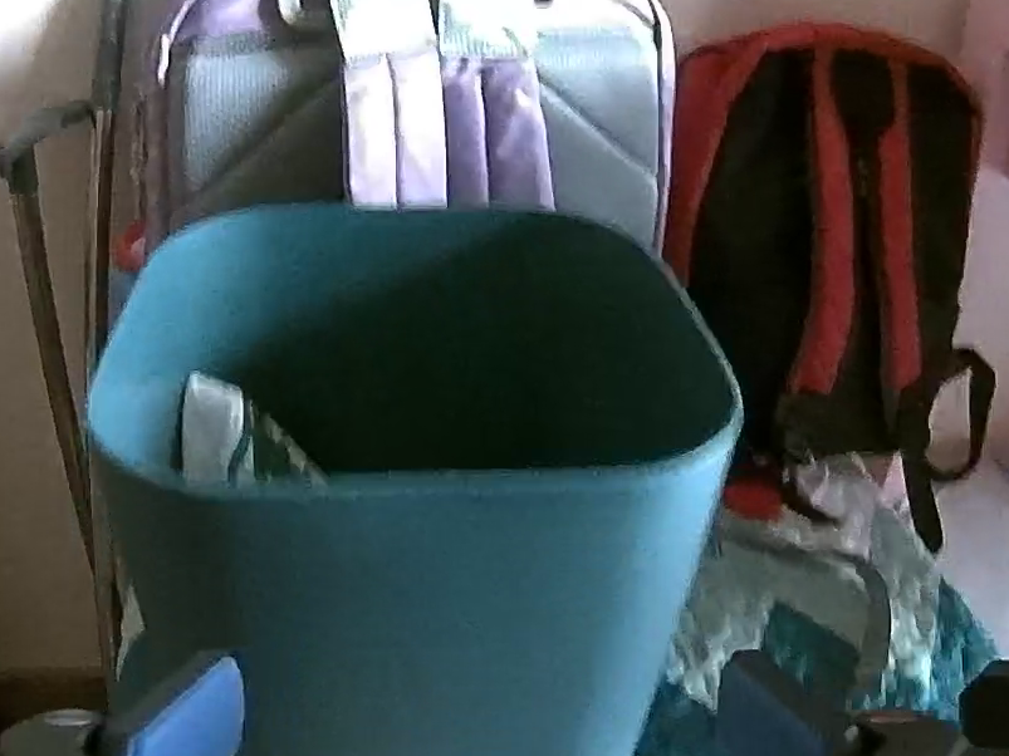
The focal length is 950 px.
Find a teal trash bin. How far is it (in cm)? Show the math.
Location: (445, 622)
Edge pixels: (120, 552), (694, 568)
Size in pixels = √((694 - 120)² + (568 - 552)²) = 574 px
True size ≈ 19.1 cm
Depth = focal length · true size / size in pixels = 950 · 19.1 / 574 = 31.6 cm
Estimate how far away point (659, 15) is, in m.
0.487
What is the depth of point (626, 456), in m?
0.429
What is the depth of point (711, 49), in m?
0.637
